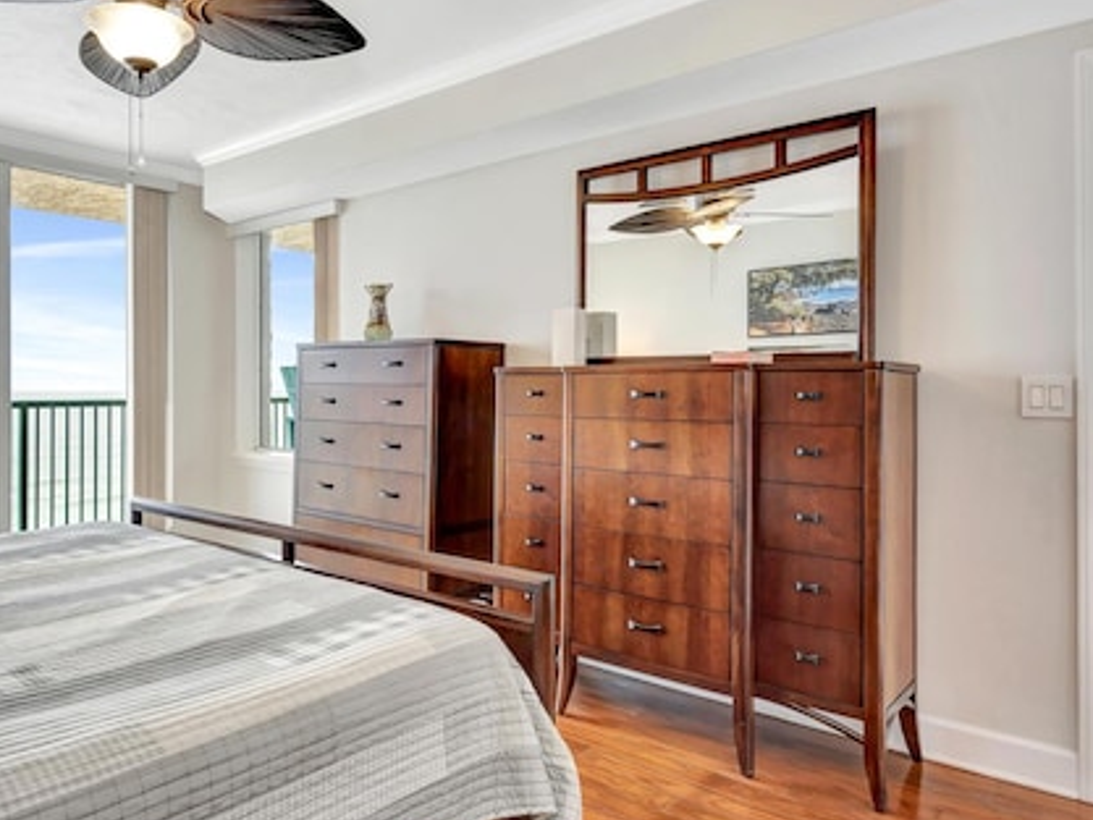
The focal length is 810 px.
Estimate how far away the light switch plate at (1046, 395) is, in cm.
236.7
